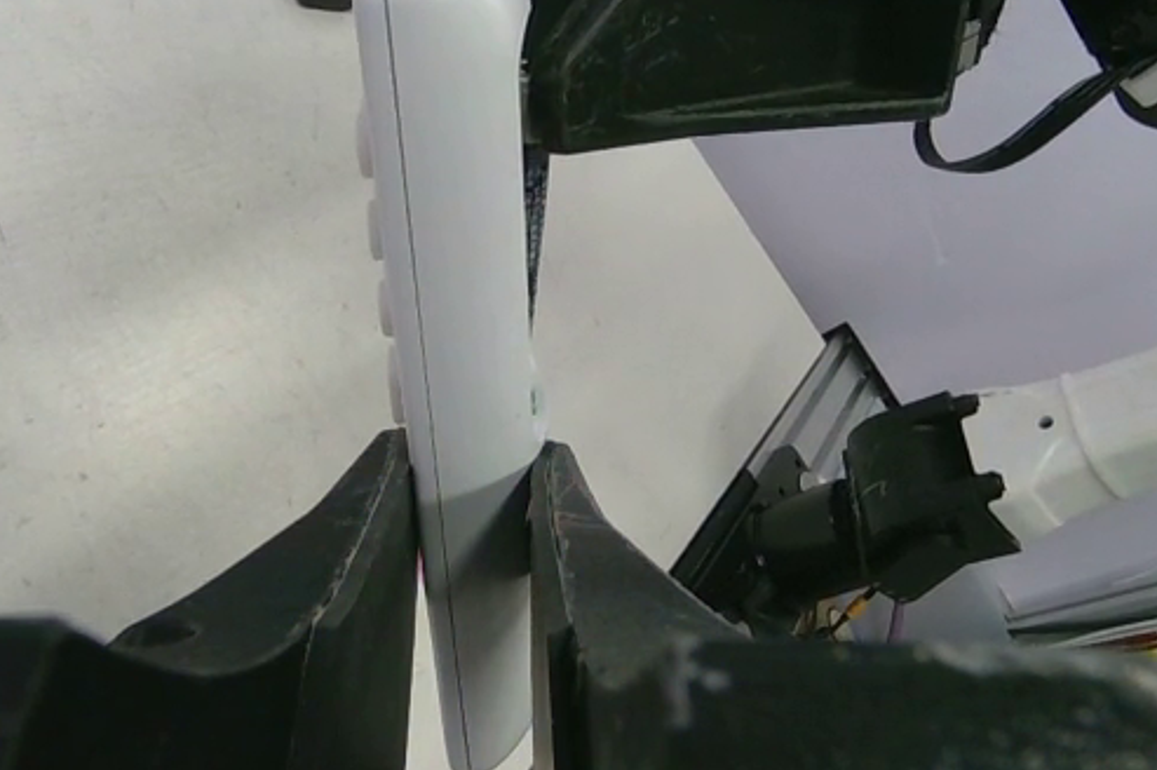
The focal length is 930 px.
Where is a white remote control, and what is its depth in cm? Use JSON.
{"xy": [440, 203], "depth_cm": 10.3}
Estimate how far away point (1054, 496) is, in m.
0.427
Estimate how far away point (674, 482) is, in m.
0.535
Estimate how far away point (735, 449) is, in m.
0.596
